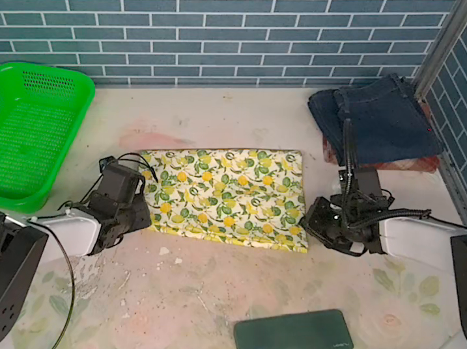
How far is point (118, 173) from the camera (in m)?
0.781
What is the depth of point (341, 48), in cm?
119.2
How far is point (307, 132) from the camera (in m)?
1.154
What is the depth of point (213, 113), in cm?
117.6
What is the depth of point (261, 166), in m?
1.061
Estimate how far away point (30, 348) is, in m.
0.836
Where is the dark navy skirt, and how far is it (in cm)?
(385, 119), 109.4 cm
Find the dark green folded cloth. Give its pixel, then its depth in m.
(321, 333), 0.842 m
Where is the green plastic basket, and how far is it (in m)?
(10, 142), 1.126 m
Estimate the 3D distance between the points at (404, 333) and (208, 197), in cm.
43.4
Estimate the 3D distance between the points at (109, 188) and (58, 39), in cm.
52.8
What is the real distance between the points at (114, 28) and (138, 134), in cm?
25.7
